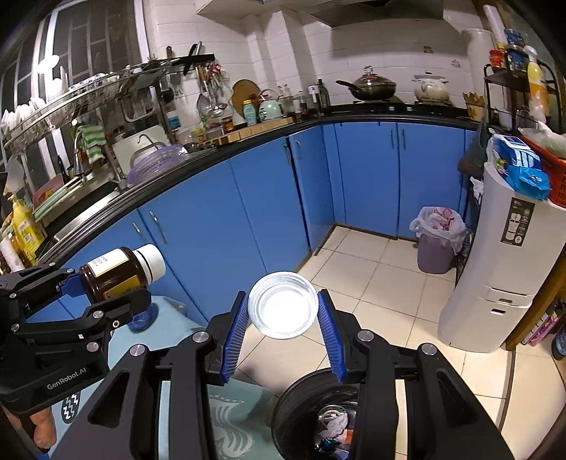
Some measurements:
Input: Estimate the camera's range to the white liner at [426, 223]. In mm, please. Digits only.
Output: 907
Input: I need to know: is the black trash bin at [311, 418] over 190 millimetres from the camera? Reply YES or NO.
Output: YES.
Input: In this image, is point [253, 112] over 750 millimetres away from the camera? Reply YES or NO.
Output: YES.
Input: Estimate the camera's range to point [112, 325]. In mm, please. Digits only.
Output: 94
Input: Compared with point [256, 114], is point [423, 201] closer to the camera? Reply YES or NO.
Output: YES.
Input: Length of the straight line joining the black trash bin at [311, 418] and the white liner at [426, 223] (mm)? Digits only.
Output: 964
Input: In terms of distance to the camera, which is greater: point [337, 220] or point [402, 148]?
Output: point [337, 220]
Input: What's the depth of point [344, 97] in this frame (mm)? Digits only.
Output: 1407
